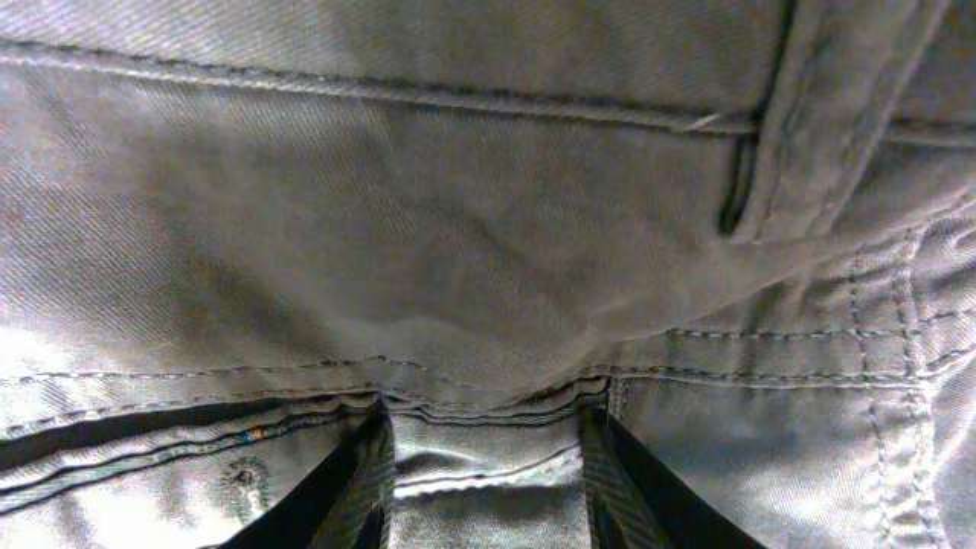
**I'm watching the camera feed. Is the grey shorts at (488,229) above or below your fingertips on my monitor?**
above

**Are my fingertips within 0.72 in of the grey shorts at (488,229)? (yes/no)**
no

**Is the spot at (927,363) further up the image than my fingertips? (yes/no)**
yes

